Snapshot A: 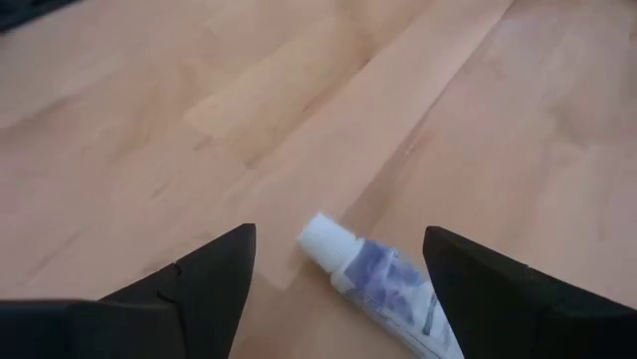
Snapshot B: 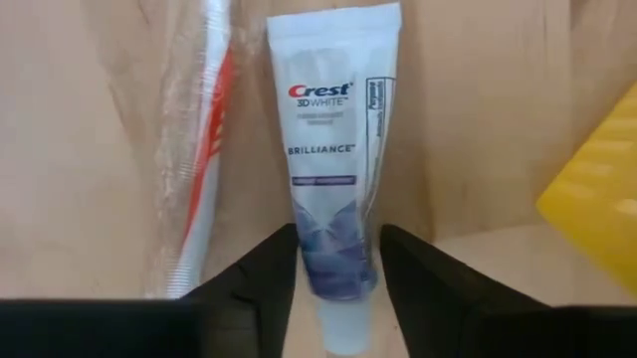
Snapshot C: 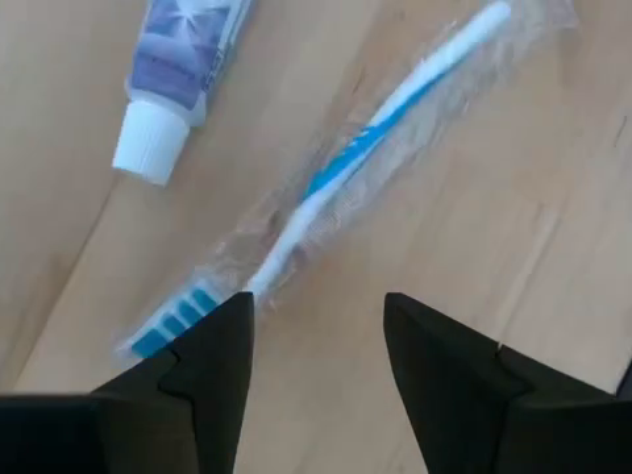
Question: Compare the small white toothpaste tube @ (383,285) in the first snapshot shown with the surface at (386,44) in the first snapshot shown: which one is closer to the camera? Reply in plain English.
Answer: The small white toothpaste tube @ (383,285) in the first snapshot shown, by the look of it.

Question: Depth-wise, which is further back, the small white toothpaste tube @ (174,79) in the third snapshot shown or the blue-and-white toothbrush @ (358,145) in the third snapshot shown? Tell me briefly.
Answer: the blue-and-white toothbrush

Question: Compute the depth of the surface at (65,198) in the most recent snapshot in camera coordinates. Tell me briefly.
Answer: Maybe 4.8 in.

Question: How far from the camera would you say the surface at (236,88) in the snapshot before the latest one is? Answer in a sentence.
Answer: The surface at (236,88) in the snapshot before the latest one sits about 3.7 in away.

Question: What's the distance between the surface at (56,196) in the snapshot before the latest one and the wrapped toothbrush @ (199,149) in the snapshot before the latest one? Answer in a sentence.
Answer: They're about 2.1 in apart.

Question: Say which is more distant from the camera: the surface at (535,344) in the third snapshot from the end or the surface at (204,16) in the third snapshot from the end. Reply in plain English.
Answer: The surface at (204,16) in the third snapshot from the end.

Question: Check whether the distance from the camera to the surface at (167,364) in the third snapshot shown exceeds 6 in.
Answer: Nope.

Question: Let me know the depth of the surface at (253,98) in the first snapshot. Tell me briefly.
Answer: About 6.7 in from the camera.

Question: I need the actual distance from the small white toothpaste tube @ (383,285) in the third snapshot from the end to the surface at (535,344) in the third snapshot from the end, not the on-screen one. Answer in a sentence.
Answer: That's roughly 2.4 in.

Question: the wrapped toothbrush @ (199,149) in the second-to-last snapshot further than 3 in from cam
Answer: Yep.

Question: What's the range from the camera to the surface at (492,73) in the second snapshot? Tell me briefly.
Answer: Maybe 3.6 in.

